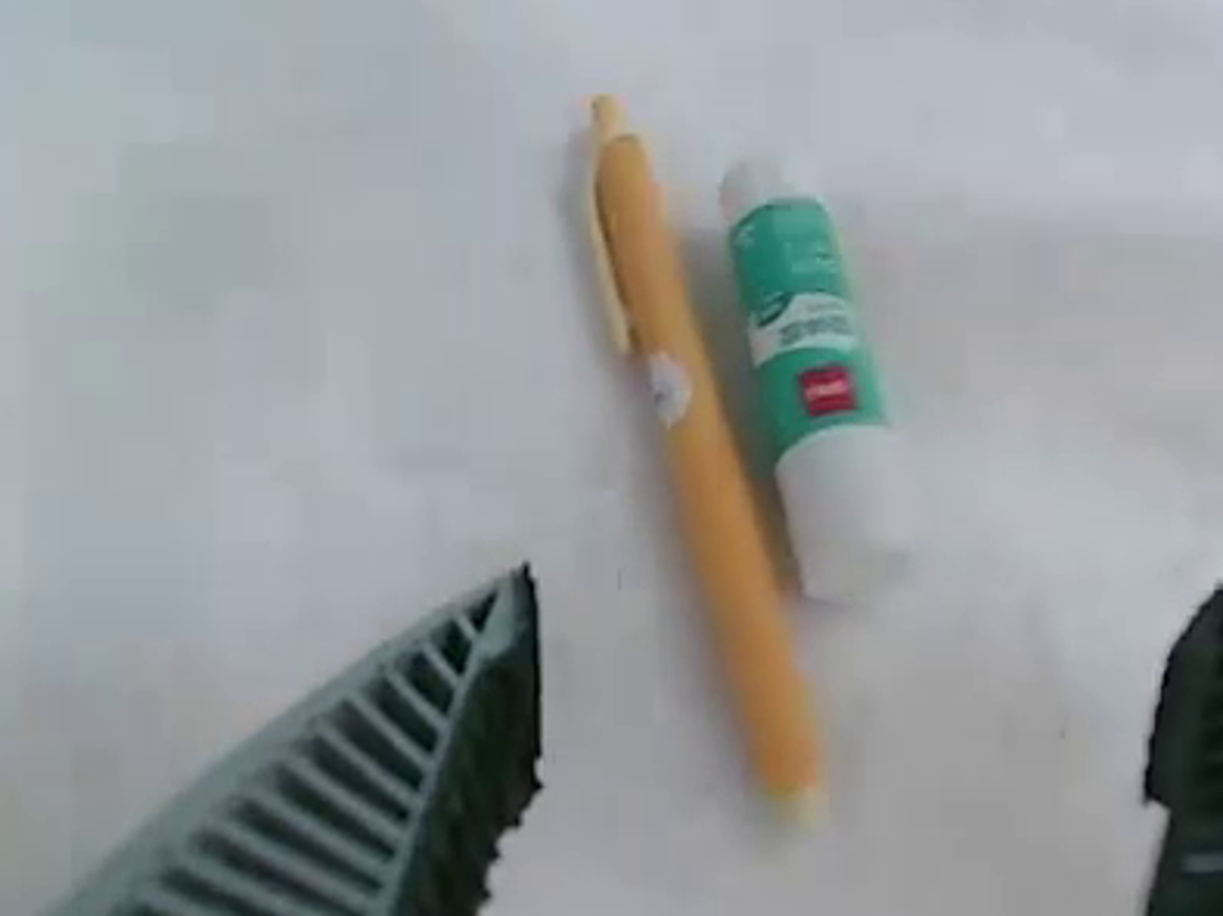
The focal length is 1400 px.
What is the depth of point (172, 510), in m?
0.259
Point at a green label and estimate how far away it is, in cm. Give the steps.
Location: (814, 364)
Endpoints: (749, 336), (852, 311)
Span in the image = √((852 - 749)² + (336 - 311)²) = 106 px
Actual span ≈ 2.1 cm
Depth = focal length × actual span / span in the image = 1400 × 2.1 / 106 = 27.7 cm
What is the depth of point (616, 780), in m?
0.241
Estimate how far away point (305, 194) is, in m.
0.306
